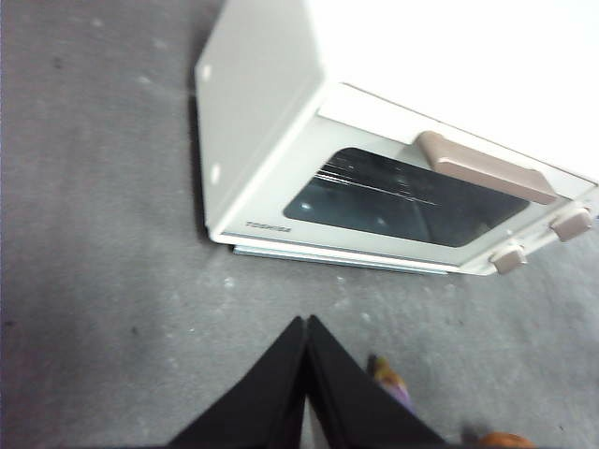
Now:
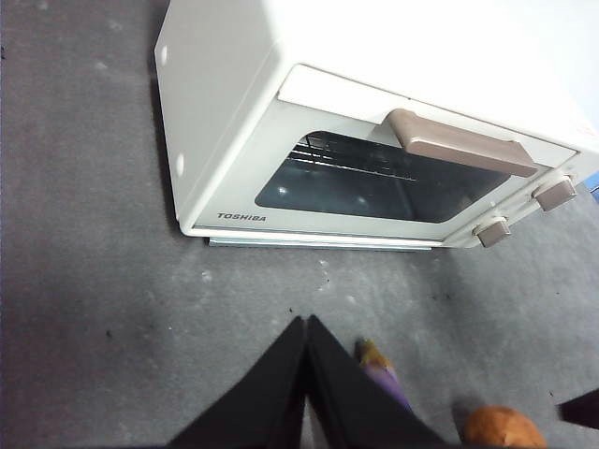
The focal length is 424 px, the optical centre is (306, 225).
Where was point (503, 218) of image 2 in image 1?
[519, 247]
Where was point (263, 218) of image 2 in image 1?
[288, 230]
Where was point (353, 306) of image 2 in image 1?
[367, 323]
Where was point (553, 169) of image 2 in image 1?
[572, 201]
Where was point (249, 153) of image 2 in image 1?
[283, 165]
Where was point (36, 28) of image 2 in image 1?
[85, 40]
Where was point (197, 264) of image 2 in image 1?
[220, 270]
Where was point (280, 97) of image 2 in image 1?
[319, 113]
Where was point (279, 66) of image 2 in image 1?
[322, 84]
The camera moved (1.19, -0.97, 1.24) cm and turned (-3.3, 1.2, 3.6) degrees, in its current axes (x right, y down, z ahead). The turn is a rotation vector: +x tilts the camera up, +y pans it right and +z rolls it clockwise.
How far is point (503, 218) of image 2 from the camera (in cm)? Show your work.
In image 1: (519, 247)
Lens distortion: small
Corrected for the turn = (519, 247) rotated by (3.3, -1.2, -3.6) degrees = (508, 209)
Parallax in y = 209 - 218 = -9 px, too small to triangulate
Depth: about 45.5 cm
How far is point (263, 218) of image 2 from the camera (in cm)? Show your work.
In image 1: (288, 230)
Lens distortion: small
Corrected for the turn = (288, 230) rotated by (3.3, -1.2, -3.6) degrees = (279, 207)
Parallax in x = 279 - 263 = 16 px
Pixels from centre = 279 - 306 = -27 px
Depth = (focal length * move right - pixels from centre * move ahead) / parallax = (424 * 1.19 - (-27) * 1.24) / 16 = (504.56 - (-33.48)) / 16 = 538.04 / 16 = 33.6 cm
